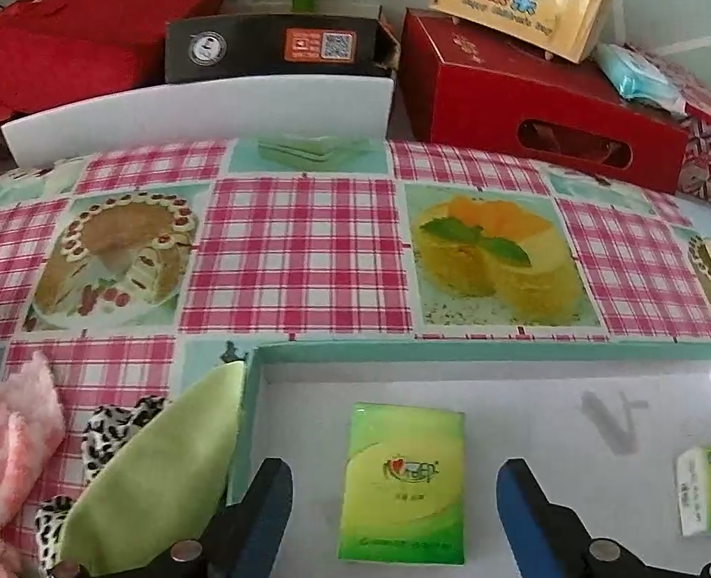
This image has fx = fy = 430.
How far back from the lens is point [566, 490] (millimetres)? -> Roughly 166 mm.
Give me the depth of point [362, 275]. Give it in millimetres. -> Roughly 242 mm.
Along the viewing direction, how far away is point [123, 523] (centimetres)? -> Roughly 11.6 cm.
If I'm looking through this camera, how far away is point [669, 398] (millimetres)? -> Roughly 199 mm.
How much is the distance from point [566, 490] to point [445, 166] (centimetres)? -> Roughly 23.6 cm.
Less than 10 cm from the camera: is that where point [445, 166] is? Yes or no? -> No.
